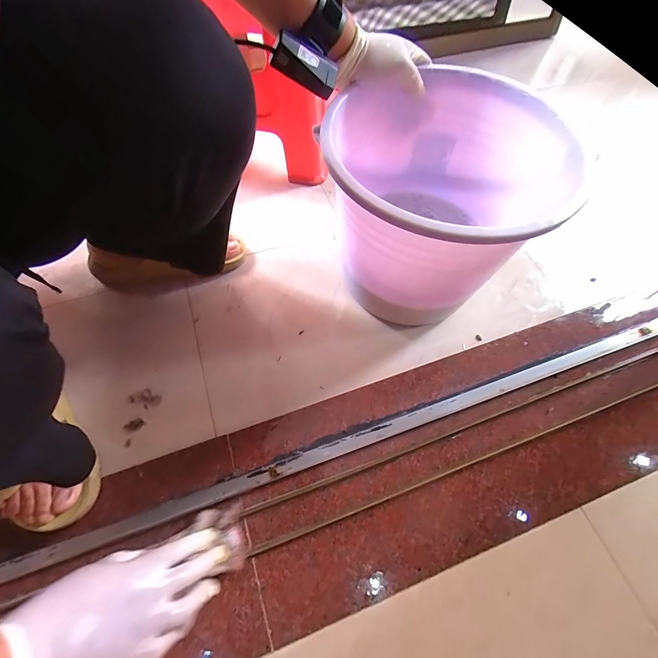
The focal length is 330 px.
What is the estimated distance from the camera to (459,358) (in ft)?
1.58

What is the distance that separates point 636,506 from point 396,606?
0.32 metres

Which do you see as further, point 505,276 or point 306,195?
point 306,195

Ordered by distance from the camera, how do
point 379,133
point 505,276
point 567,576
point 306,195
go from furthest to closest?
point 306,195, point 505,276, point 379,133, point 567,576

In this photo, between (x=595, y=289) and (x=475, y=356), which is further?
(x=595, y=289)

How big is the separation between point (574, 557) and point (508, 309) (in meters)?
0.34

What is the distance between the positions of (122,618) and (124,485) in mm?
149

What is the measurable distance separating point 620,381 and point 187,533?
60.3 cm

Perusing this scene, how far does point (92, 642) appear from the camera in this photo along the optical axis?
0.851ft

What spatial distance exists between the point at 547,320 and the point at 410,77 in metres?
0.41

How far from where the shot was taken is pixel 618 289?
0.59 metres

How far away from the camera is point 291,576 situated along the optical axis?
358mm

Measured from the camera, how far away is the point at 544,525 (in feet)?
1.26

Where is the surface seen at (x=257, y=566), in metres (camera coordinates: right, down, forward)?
(-0.079, 0.263, 0.362)

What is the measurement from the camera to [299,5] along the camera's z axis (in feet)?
1.03

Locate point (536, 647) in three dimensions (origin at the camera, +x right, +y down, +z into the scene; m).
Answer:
(0.207, 0.318, 0.325)

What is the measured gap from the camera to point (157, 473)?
0.41 meters

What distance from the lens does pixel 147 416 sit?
447mm

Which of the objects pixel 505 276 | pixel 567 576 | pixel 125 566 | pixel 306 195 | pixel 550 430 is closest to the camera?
pixel 125 566

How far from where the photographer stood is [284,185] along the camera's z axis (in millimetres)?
689

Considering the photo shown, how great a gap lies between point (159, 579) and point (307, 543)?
0.15 meters

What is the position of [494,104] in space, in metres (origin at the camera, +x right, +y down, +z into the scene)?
(0.207, -0.279, 0.406)

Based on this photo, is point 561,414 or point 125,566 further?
point 561,414
